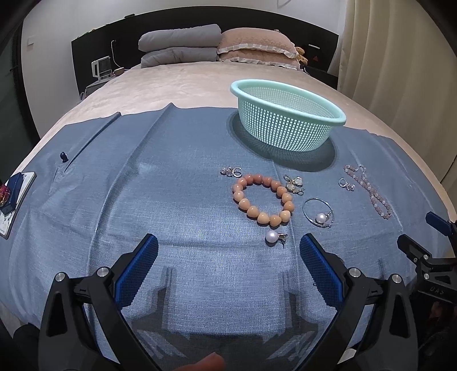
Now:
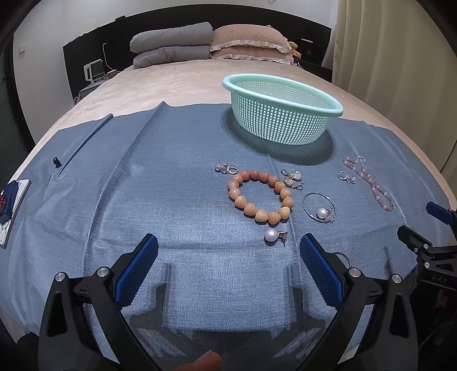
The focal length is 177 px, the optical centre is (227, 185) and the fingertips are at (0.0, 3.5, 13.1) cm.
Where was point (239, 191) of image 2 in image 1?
[243, 194]
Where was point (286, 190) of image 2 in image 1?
[287, 195]
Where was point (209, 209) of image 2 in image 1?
[214, 209]
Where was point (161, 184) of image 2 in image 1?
[168, 184]
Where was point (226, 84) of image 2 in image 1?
[234, 90]
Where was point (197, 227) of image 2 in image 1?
[202, 226]
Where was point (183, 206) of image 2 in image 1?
[189, 205]
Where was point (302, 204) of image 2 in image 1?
[302, 209]
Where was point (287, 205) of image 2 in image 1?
[288, 209]
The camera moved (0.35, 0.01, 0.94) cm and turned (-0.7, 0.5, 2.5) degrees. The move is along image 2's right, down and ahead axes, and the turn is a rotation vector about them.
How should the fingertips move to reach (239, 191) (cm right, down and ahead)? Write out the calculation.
Match in image 1: (243, 194)
Lens distortion: small
With the camera's turn undone = (243, 194) rotated by (0.7, -0.5, -2.5) degrees = (242, 191)
Parallax in x = 242 - 239 = 3 px, too small to triangulate
Depth by eye ≈ 18.1 cm
Right of the camera = (x - centre x) * depth / focal length = (239 - 227) * 18.1 / 177 = 1.2 cm
Down from the camera = (y - centre y) * depth / focal length = (191 - 185) * 18.1 / 177 = 0.6 cm
Offset = (right, down, depth) - fingertips = (1.2, 0.6, 18.1) - (0.0, 3.5, 13.1) = (1.2, -2.9, 5.0) cm
Would the fingertips close on that exact spot? no
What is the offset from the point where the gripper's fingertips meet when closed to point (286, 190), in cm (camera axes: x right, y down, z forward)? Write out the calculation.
Match in image 1: (287, 195)
Lens distortion: small
With the camera's turn undone = (287, 195) rotated by (0.7, -0.5, -2.5) degrees = (286, 190)
Parallax in x = 286 - 286 = 0 px, too small to triangulate
Depth by eye ≈ 18.0 cm
Right of the camera ≈ 6.2 cm
Down from the camera ≈ 0.6 cm
Offset = (right, down, depth) - fingertips = (6.2, 0.6, 18.0) - (0.0, 3.5, 13.1) = (6.2, -2.9, 4.9) cm
Would the fingertips close on that exact spot? no
